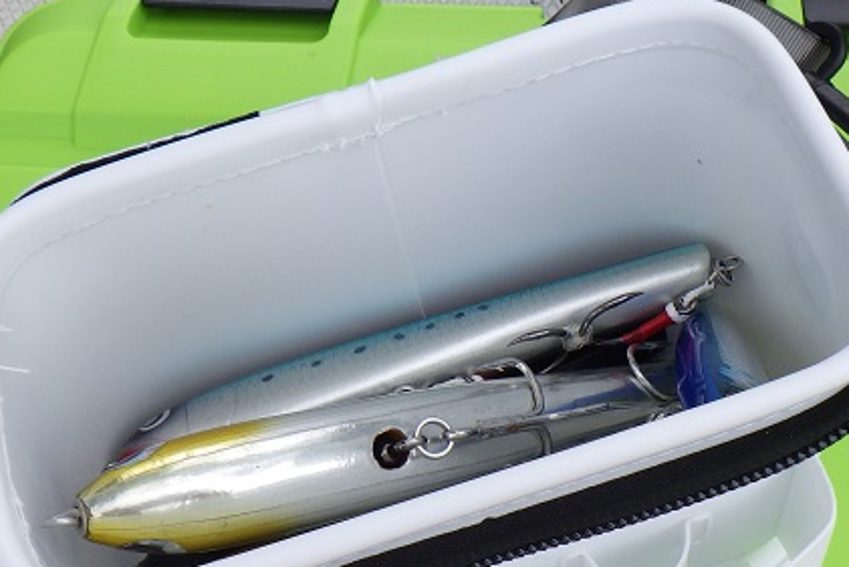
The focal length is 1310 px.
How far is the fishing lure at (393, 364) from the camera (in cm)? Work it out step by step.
Opposite edges: (133, 439), (731, 274)
Physical size ≈ 19.5 cm
Apparent size = √((731 − 133)² + (439 − 274)²) = 620 px
Distance from the camera = focal length × physical size / apparent size = 1310 × 19.5 / 620 = 41.2 cm
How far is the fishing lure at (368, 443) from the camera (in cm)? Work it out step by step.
Opposite edges: (64, 519), (676, 397)
Physical size ≈ 17.9 cm
Apparent size = √((676 − 64)² + (519 − 397)²) = 624 px
Distance from the camera = focal length × physical size / apparent size = 1310 × 17.9 / 624 = 37.6 cm
